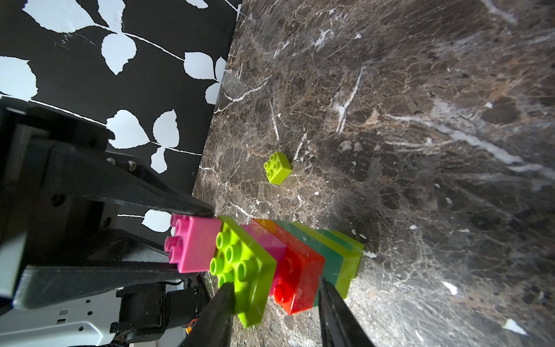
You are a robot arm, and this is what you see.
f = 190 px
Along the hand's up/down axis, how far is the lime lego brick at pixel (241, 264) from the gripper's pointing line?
up by 1 centimetre
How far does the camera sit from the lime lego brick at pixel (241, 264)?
10 centimetres
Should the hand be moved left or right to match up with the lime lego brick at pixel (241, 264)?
left
